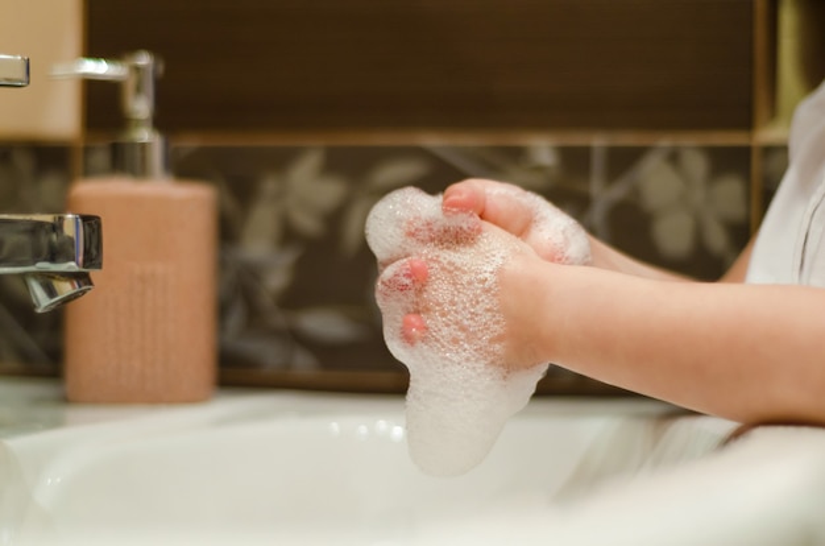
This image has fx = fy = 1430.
**The soap dispenser at column 142, row 263, the dispenser pump at column 135, row 108: bigger? Use a full sentence.**
Comparing the soap dispenser at column 142, row 263 with the dispenser pump at column 135, row 108 by longest dimension, the larger is the soap dispenser.

**Give the depth of the dispenser pump at column 135, row 108 relative to the camera. Use a full sentence.**
From the viewpoint of this photo, the dispenser pump at column 135, row 108 is 0.73 m away.

